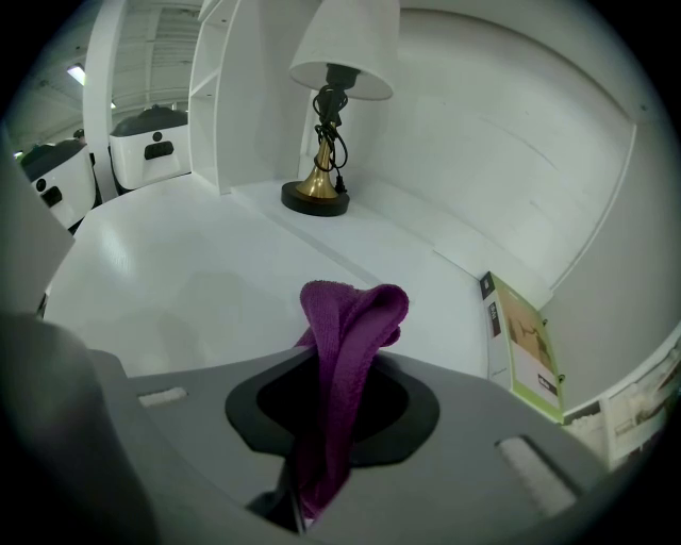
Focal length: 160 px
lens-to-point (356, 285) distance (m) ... 0.181
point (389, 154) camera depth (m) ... 0.287
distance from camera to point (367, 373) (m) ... 0.079
